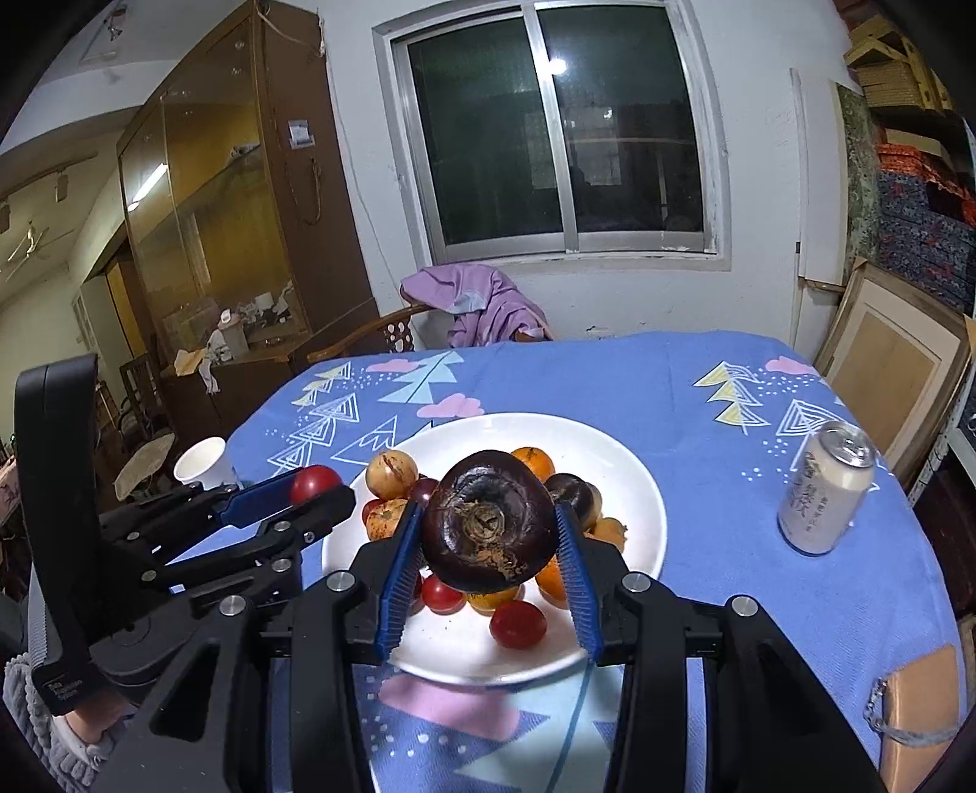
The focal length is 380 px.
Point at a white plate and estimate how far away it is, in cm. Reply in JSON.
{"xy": [455, 651], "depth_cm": 20.1}
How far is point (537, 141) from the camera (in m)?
1.10
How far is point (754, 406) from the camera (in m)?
0.35
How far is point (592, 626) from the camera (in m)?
0.07
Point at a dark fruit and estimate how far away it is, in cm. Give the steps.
Position in the image: (489, 518)
Endpoints: (441, 578), (535, 476)
Span in the image = sqrt((535 - 441)**2 + (578 - 476)**2) = 139 px
True span ~ 4.4 cm
Distance from the camera = focal length * true span / span in the image = 380 * 4.4 / 139 = 12.0 cm
